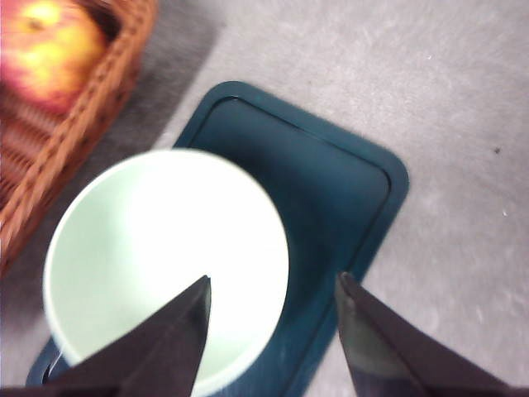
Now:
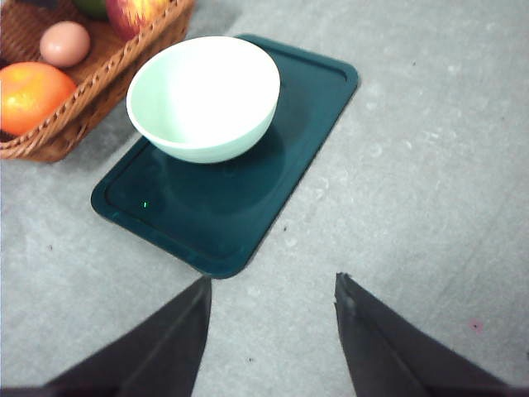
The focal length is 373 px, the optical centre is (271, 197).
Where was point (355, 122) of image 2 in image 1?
[400, 266]
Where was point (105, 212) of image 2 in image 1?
out of view
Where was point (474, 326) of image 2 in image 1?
out of view
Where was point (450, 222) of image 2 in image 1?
out of view
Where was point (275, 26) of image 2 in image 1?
[279, 59]
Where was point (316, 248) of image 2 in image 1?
out of view
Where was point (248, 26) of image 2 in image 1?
[236, 56]
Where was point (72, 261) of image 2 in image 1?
out of view
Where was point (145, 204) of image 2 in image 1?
out of view
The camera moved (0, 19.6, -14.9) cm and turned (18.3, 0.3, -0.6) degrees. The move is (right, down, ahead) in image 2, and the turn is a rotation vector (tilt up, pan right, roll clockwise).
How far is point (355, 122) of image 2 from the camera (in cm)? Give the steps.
Same point in image 1: (400, 266)
Lens distortion: small
Corrected for the turn = (400, 266) rotated by (-18.3, -0.3, 0.6) degrees = (412, 403)
Parallax in y = 403 - 122 = 281 px
Pixels from centre = 403 - 197 = 206 px
Depth = (focal length * move down - pixels from centre * move ahead) / parallax = (373 * 19.6 - 206 * (-14.9)) / 281 = (7310.8 - (-3069.4)) / 281 = 10380.2 / 281 = 36.9 cm
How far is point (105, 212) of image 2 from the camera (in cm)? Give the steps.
Same point in image 1: out of view, so can't triangulate
Depth by eye ≈ 33.4 cm
